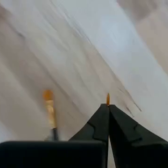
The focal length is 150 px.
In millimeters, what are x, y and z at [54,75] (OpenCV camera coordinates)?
(-30, -9, 163)

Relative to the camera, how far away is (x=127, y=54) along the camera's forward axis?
0.156m

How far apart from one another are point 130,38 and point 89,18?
0.046m

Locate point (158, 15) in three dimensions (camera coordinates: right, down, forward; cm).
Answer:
(7.6, -6.9, 14.9)

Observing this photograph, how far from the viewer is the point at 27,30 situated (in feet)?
0.518

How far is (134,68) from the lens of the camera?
0.517 ft

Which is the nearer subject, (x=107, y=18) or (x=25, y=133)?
(x=107, y=18)

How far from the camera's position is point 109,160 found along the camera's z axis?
0.569 ft

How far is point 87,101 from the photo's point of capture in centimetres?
16.5

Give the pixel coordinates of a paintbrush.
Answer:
(108, 99)

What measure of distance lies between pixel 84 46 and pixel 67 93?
52mm

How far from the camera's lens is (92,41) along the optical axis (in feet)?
0.511

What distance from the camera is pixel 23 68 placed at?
16.4 cm

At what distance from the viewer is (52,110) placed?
0.168 meters

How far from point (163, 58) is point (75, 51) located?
3.62 inches

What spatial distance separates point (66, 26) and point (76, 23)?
0.41 inches
